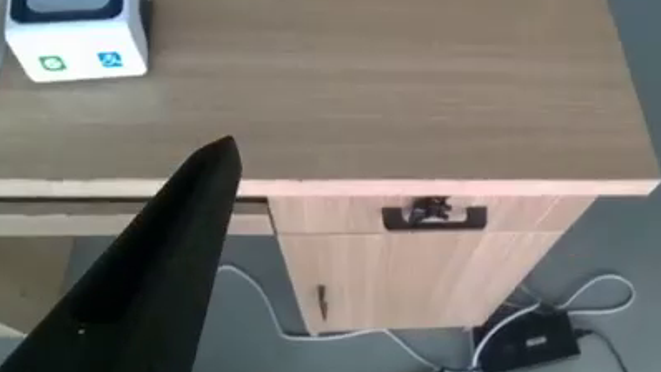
Tell me how far into the scene the surface at <254, 246> sits, measured from the camera.
[A] 119 centimeters
[B] 56 centimeters

[A]

Ranking the surface at <77, 213> and the surface at <284, 304> by distance from the camera, which comes out farther?
[A] the surface at <77, 213>
[B] the surface at <284, 304>

[B]

The surface at <450, 361> — depth?
[A] 60 centimeters
[B] 32 centimeters
[C] 111 centimeters
[D] 17 centimeters

[C]

The surface at <321, 216> or the surface at <372, 326>: which one is farther away from the camera?
[A] the surface at <372, 326>
[B] the surface at <321, 216>

[A]

200 centimeters: is the surface at <271, 344> farther than that from the camera?
[A] No
[B] Yes

[A]

Between the surface at <372, 326> and the surface at <450, 361>, how far is it?
[A] 23 centimeters
[B] 6 centimeters
[C] 11 centimeters
[D] 46 centimeters

[A]

What's the 3D distance the surface at <77, 213> to the surface at <284, 304>?
[A] 63 centimeters
[B] 276 centimeters
[C] 132 centimeters

[A]

